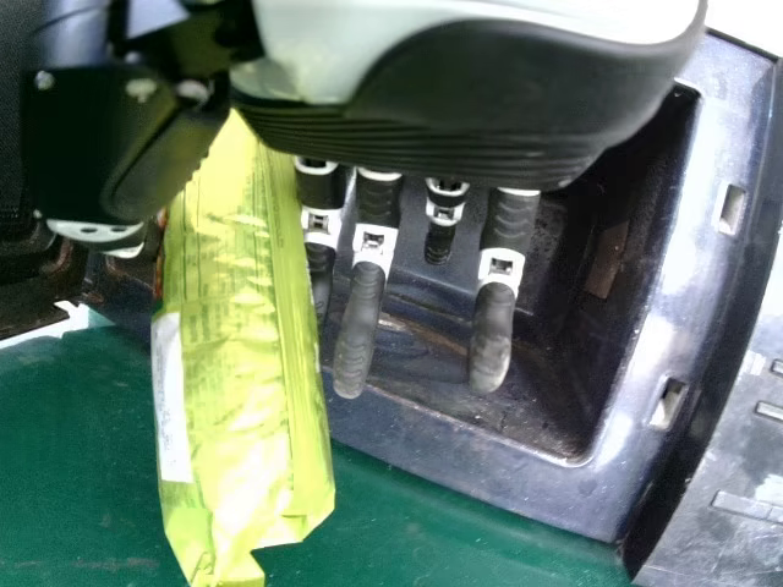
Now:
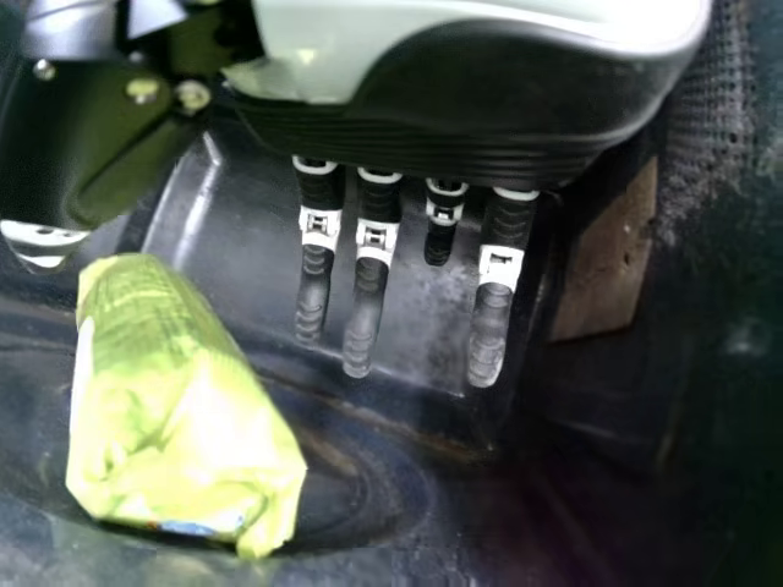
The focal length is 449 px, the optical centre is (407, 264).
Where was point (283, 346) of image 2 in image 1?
[415, 280]
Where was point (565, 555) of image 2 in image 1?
[571, 391]
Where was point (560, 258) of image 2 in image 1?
[596, 236]
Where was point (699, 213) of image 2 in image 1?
[629, 264]
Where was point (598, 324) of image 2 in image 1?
[600, 291]
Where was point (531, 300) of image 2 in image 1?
[579, 255]
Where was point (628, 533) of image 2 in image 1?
[589, 379]
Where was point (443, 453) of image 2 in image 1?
[520, 349]
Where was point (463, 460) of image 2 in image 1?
[531, 353]
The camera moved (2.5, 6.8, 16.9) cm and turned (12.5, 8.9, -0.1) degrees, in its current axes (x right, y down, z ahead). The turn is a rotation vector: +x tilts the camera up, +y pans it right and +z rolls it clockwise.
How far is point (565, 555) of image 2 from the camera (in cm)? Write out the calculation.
Match in image 1: (571, 391)
Lens distortion: too large to triangulate
Estimated depth ~ 9.6 cm
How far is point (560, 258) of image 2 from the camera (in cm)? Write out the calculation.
Match in image 1: (596, 236)
Lens distortion: too large to triangulate
Estimated depth ~ 25.4 cm
